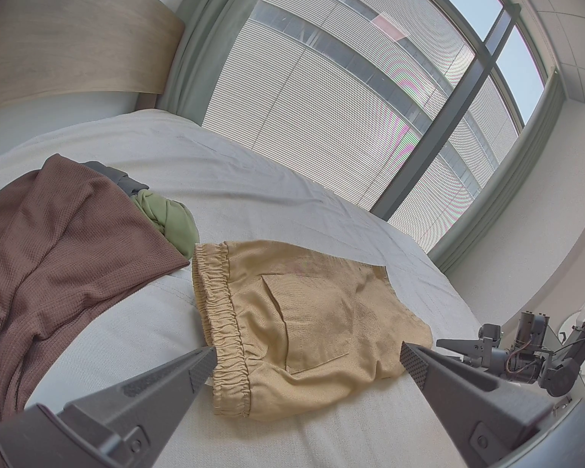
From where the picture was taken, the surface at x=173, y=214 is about 249 millimetres away.
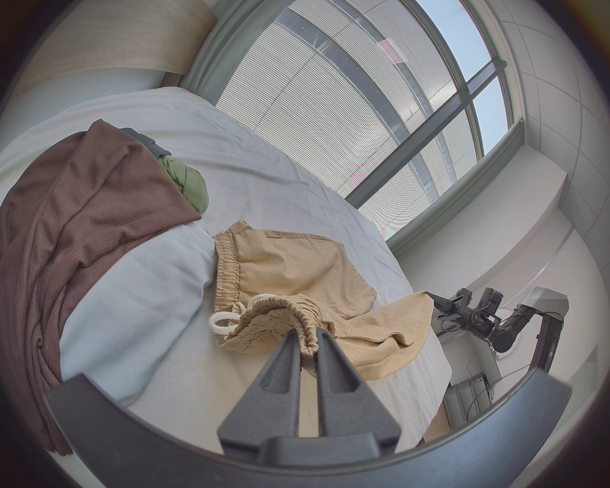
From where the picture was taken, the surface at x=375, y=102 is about 928 millimetres away.
